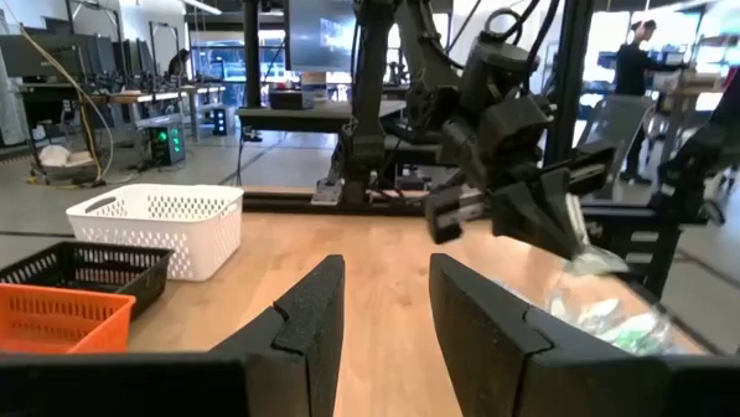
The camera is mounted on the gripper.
Forward gap along the approach axis between gripper tips and the small orange plastic bin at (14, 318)? (Unit: cm) Format: JSON
Answer:
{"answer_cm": 22.4}
The small orange plastic bin on the left side of the tool? Format: JSON
Answer:
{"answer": true}
